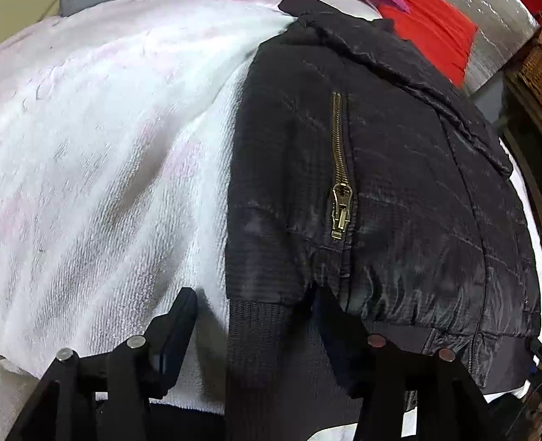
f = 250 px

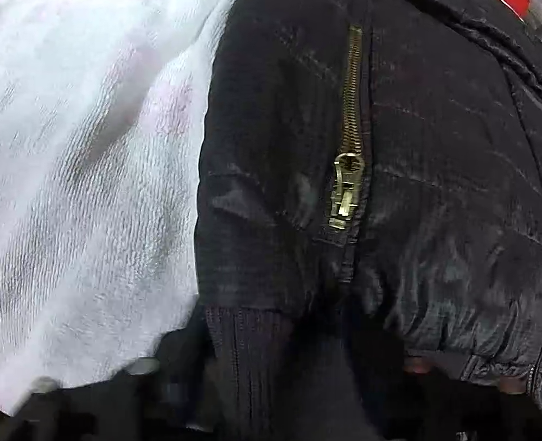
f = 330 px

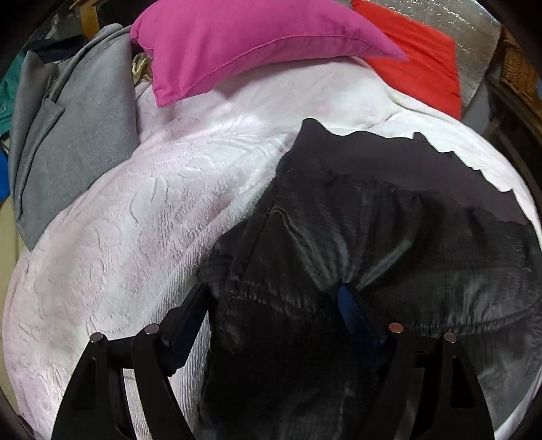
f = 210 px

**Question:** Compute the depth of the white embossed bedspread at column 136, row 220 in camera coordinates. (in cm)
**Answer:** ~16.6cm

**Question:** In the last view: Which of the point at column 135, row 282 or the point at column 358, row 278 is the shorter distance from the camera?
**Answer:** the point at column 358, row 278

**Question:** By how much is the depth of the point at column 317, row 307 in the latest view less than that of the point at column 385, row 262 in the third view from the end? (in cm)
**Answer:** 2.6cm

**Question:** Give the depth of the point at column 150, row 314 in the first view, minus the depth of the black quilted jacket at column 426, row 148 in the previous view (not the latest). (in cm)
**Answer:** -4.9cm

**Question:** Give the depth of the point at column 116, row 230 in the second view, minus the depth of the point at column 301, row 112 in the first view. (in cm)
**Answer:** -3.2cm

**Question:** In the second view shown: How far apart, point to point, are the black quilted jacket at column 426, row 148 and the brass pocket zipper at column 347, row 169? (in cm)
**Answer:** ~5.3cm

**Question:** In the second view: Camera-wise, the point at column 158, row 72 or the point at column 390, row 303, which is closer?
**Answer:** the point at column 390, row 303

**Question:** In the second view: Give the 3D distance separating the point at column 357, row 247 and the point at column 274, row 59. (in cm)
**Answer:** ~9.4cm

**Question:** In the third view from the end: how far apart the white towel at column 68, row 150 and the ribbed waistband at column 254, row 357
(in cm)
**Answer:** ~16.8cm

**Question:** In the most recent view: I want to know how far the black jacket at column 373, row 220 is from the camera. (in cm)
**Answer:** ~12.2cm

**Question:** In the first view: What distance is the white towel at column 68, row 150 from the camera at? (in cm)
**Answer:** ~12.5cm

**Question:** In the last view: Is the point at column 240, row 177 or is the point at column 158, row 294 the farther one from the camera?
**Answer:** the point at column 240, row 177

